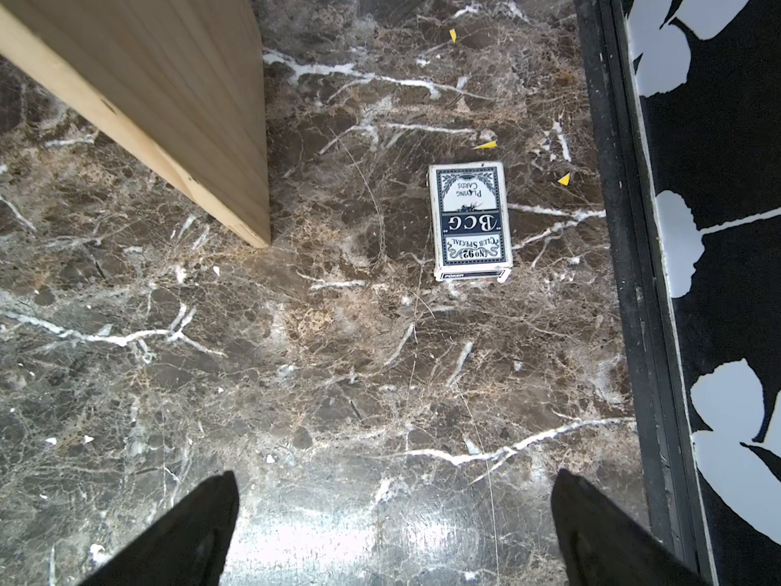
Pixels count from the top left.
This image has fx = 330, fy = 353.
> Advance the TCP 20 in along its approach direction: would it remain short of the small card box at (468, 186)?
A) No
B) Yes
A
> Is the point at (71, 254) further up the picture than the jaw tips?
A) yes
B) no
A
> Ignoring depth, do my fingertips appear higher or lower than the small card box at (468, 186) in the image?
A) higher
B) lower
B
